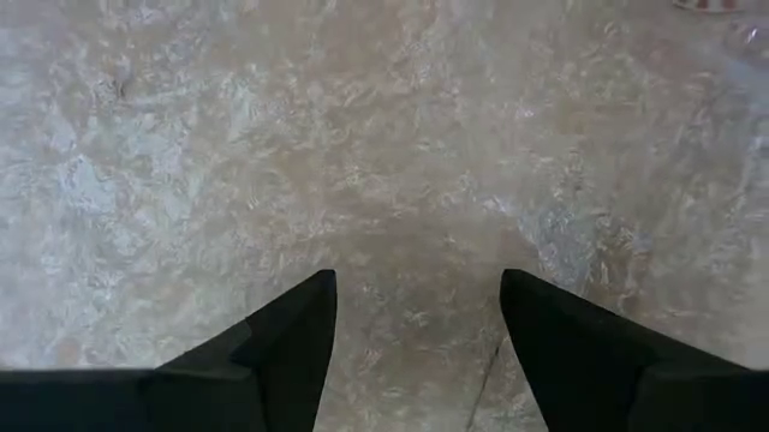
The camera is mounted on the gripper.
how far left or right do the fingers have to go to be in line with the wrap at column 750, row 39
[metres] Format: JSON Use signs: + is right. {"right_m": 0.103}
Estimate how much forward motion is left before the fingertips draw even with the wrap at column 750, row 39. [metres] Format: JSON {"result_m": 0.037}
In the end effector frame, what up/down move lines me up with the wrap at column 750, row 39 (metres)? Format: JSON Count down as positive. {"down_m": -0.068}
